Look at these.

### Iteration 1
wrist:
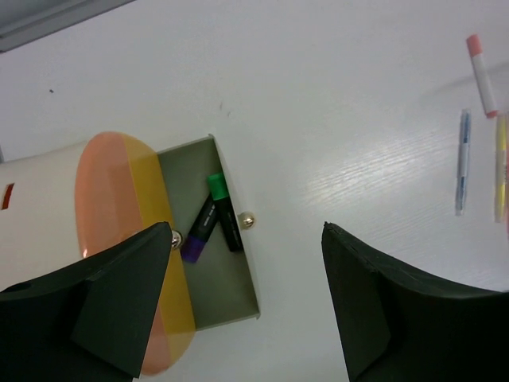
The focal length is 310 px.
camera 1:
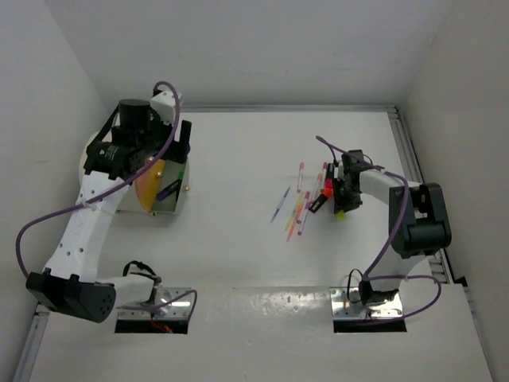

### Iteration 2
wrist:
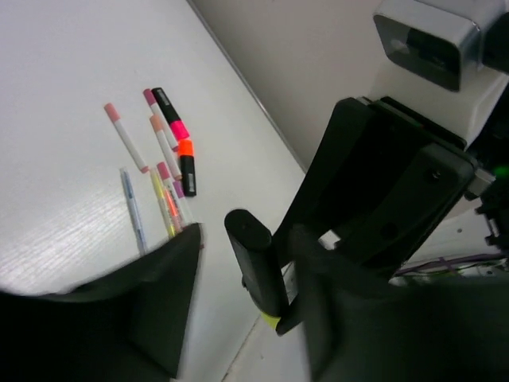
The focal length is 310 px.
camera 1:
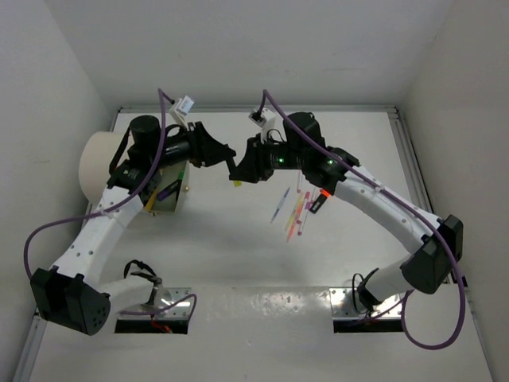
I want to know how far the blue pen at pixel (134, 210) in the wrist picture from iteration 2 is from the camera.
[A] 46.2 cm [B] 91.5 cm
[A]
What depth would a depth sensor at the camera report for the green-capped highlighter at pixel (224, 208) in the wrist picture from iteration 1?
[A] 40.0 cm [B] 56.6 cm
[A]
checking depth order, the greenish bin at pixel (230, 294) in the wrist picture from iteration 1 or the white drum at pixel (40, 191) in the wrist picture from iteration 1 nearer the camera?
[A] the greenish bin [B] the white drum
[B]
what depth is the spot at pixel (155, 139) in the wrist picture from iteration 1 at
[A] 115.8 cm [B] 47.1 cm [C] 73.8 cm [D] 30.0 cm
[B]
